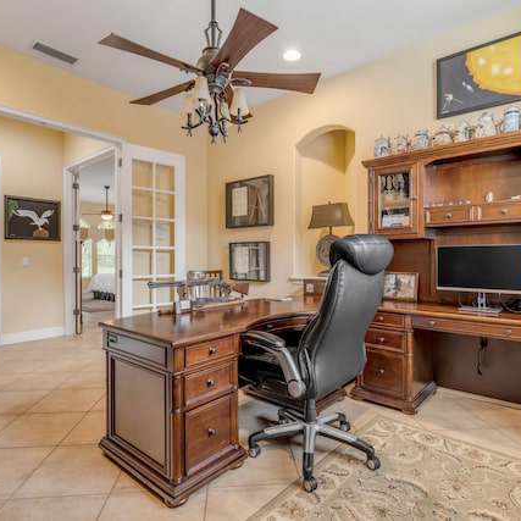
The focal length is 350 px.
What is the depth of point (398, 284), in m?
3.010
